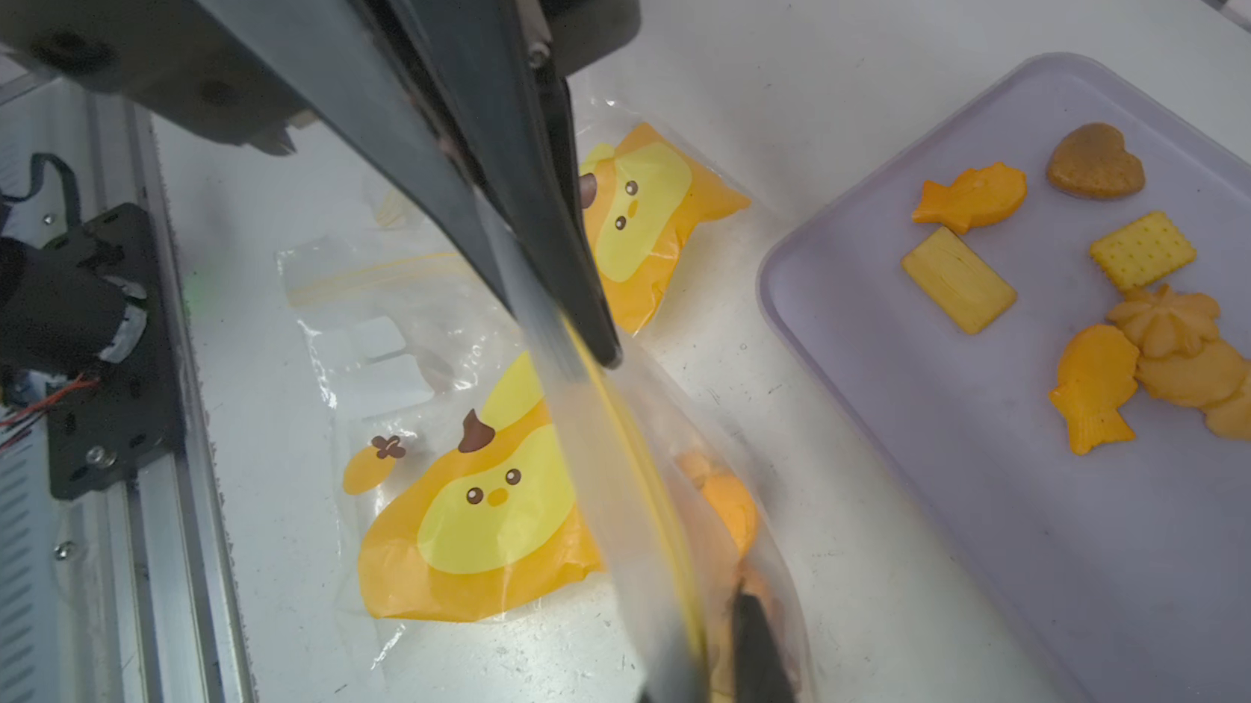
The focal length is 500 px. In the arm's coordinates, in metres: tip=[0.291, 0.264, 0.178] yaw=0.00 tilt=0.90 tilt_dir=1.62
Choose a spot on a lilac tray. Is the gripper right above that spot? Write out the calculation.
Lilac tray: pixel (1167, 559)
Going straight down, the gripper lands at: (704, 610)
Error right in the picture ≈ 0.217 m
Error up in the picture ≈ 0.022 m
Picture right, in the arm's axes = (cos(yaw), sin(yaw)) = (cos(0.00), sin(0.00)) = (1.000, 0.000)
Picture up, in the arm's axes = (-sin(yaw), cos(yaw)) = (0.000, 1.000)
Move = error right × picture right + error up × picture up = 0.217 × (1.000, 0.000) + 0.022 × (0.000, 1.000) = (0.217, 0.022) m
Goal = tip + move = (0.291, 0.264) + (0.217, 0.022) = (0.508, 0.286) m
Length of the move = √(0.217² + 0.022²) = 0.218 m
Lined up (within 0.02 m)? 0.218 ≥ 0.02, so no
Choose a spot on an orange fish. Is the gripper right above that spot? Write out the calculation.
Orange fish: pixel (983, 195)
Going straight down, the gripper lands at: (704, 610)
Error right in the picture ≈ 0.171 m
Error up in the picture ≈ 0.210 m
Picture right, in the arm's axes = (cos(yaw), sin(yaw)) = (cos(0.00), sin(0.00)) = (1.000, 0.000)
Picture up, in the arm's axes = (-sin(yaw), cos(yaw)) = (0.000, 1.000)
Move = error right × picture right + error up × picture up = 0.171 × (1.000, 0.000) + 0.210 × (0.000, 1.000) = (0.171, 0.210) m
Goal = tip + move = (0.291, 0.264) + (0.171, 0.210) = (0.462, 0.474) m
Length of the move = √(0.171² + 0.210²) = 0.271 m
Lined up (within 0.02 m)? 0.271 ≥ 0.02, so no
